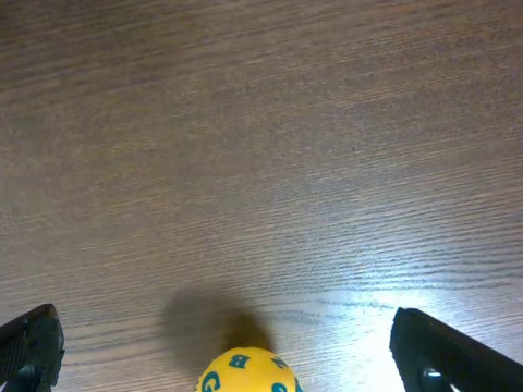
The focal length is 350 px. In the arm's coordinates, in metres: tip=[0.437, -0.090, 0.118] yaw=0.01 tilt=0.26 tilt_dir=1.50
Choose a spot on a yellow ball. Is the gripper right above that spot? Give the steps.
Yellow ball: at (247, 370)
Spot straight below the gripper: (227, 216)
Gap right in the image ≈ 0.011 m
Gap up in the image ≈ -0.076 m
Image right, in the arm's axes = (cos(yaw), sin(yaw)) = (cos(0.01), sin(0.01)) = (1.000, 0.010)
Image up, in the arm's axes = (-sin(yaw), cos(yaw)) = (-0.010, 1.000)
Move = gap right × image right + gap up × image up = 0.011 × (1.000, 0.010) + (-0.076) × (-0.010, 1.000) = (0.012, -0.076) m
Target = tip + move = (0.437, -0.090) + (0.012, -0.076) = (0.449, -0.166) m
Length of the move = √(0.012² + (-0.076)²) = 0.077 m
Lined up (within 0.02 m)? 0.077 ≥ 0.02, so no
